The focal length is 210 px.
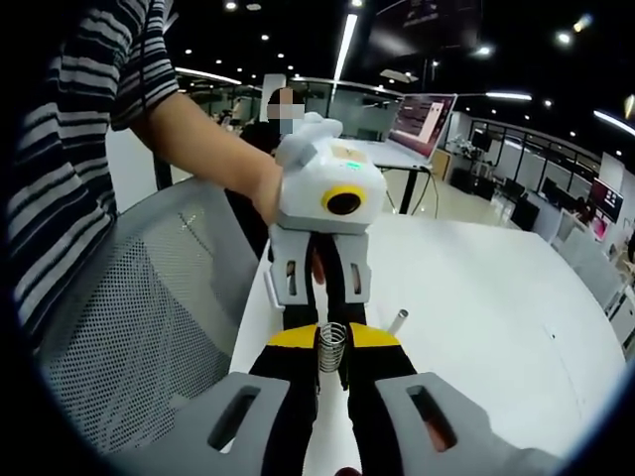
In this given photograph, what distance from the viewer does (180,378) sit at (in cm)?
14.5

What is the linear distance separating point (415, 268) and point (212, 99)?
6571 mm

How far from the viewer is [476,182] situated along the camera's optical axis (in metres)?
3.93

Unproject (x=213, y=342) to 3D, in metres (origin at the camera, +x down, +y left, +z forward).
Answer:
(0.133, 0.139, 0.212)

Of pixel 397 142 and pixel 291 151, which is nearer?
pixel 291 151

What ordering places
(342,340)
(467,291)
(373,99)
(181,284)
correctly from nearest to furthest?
1. (342,340)
2. (181,284)
3. (467,291)
4. (373,99)

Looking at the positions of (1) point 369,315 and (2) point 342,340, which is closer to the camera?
(2) point 342,340

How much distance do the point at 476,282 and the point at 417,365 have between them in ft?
0.85

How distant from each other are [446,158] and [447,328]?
5146 millimetres

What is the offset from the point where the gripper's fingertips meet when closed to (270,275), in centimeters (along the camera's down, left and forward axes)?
(-3.3, 4.4, 2.4)

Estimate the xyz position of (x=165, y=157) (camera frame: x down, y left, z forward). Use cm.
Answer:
(-10.8, 21.9, 21.1)

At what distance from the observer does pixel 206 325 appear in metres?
0.21

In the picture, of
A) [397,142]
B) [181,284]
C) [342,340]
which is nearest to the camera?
[342,340]

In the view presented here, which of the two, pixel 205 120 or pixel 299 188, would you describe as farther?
pixel 205 120

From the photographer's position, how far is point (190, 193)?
9.17 inches

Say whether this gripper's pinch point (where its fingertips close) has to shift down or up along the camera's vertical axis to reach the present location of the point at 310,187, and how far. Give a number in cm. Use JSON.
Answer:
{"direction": "up", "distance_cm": 9.2}

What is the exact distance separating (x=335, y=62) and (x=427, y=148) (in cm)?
528.6

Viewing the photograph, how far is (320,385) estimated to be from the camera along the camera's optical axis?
0.614 ft

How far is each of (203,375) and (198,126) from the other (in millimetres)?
301

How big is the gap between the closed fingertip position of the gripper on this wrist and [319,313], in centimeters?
15.7

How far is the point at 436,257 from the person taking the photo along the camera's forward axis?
0.42 meters

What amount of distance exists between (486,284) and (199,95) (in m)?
6.95

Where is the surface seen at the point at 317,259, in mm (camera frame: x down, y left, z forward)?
(22, 8, 201)

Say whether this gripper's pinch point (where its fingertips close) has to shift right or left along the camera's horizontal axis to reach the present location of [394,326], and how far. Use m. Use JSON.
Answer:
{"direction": "right", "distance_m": 0.077}

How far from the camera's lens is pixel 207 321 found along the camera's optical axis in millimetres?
217

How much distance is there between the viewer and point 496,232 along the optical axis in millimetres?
584

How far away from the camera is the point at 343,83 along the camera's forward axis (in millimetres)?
4553
